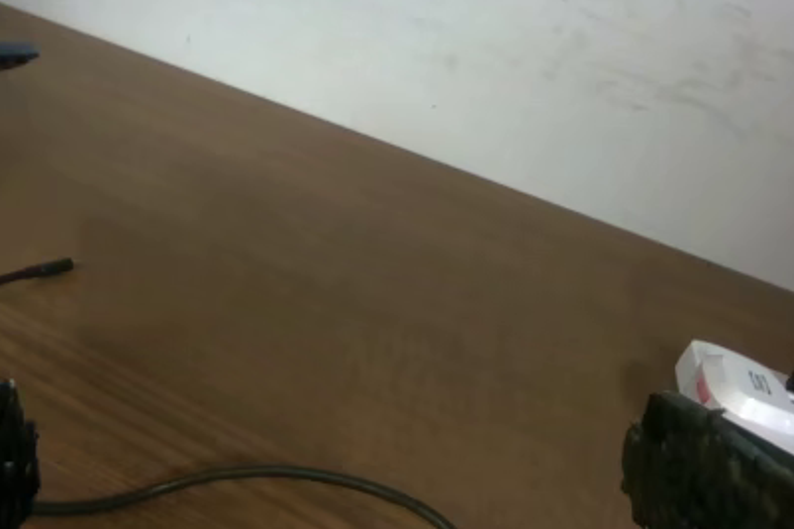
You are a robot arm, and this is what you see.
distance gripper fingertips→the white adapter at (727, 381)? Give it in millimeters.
322 mm.
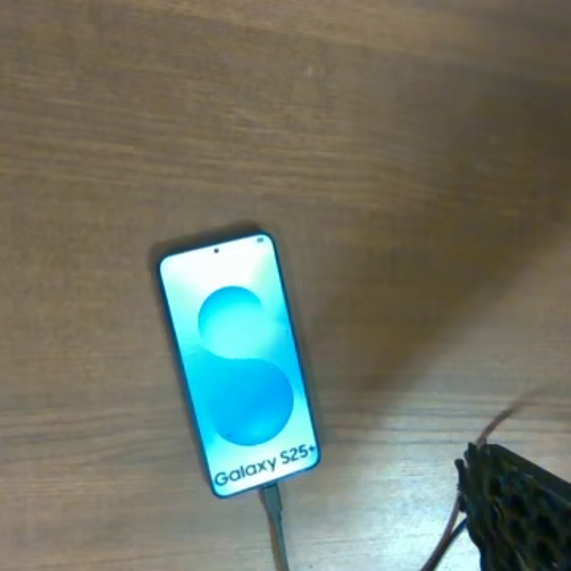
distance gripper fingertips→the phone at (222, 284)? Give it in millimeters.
223 mm.
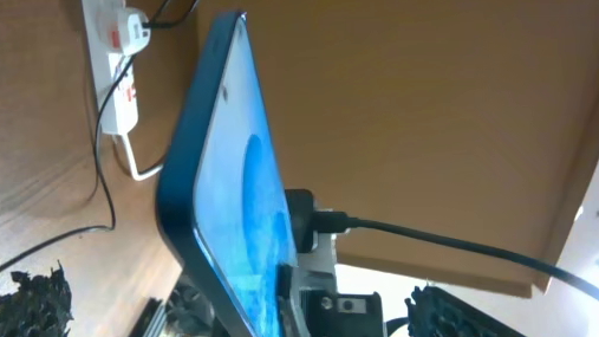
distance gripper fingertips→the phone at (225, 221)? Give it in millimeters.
27 mm.
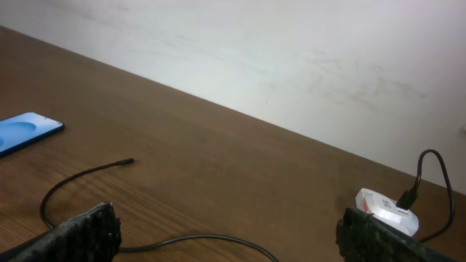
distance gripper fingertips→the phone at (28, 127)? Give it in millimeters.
425 mm.
